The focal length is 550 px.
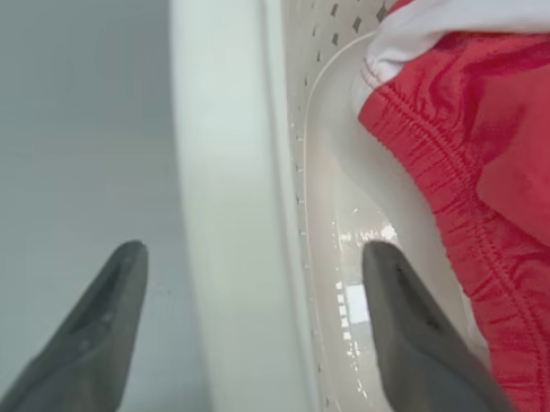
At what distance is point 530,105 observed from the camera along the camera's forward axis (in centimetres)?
15.1

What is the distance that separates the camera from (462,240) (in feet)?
0.560

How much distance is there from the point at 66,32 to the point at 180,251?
101 millimetres

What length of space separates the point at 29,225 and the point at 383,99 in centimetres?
13.7

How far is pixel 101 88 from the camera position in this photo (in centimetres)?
22.2

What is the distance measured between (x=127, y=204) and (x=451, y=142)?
119 mm

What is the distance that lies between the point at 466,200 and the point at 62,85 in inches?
6.22

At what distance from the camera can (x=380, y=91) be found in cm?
18.1

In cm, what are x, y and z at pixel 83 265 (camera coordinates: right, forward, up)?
(-7.3, 20.7, -2.3)

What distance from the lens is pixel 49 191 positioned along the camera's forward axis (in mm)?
212

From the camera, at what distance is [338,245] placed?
192mm

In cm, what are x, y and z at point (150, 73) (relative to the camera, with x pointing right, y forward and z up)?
(-5.0, 22.5, 5.3)

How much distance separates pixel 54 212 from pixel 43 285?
0.092ft

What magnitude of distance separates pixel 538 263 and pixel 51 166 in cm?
17.3

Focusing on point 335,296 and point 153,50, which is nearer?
point 335,296

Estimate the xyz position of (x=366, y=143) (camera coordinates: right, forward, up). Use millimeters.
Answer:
(31, 194, 21)

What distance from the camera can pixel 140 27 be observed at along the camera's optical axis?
0.228 m

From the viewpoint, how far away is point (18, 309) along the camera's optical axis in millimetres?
202

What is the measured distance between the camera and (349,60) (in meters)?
0.190
